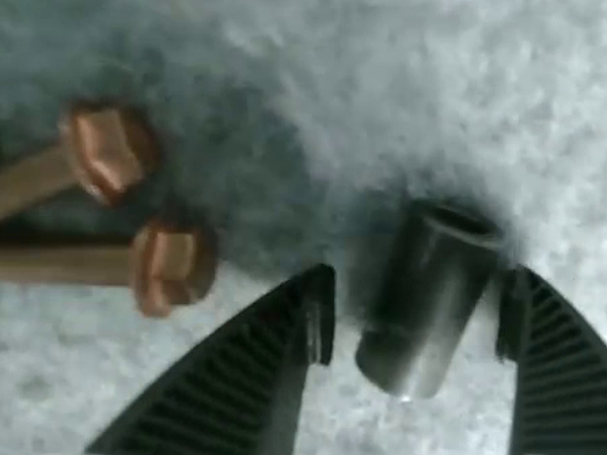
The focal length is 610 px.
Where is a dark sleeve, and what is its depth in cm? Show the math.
Position in the image: (428, 254)
Edge pixels: (382, 389), (470, 214)
Span in pixels = √((470 − 382)² + (389 − 214)²) = 196 px
Physical span ≈ 3.6 cm
Depth = focal length × physical span / span in pixels = 610 × 3.6 / 196 = 11.2 cm
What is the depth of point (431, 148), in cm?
11.3
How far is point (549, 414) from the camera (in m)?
0.087
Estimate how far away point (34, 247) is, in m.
0.113
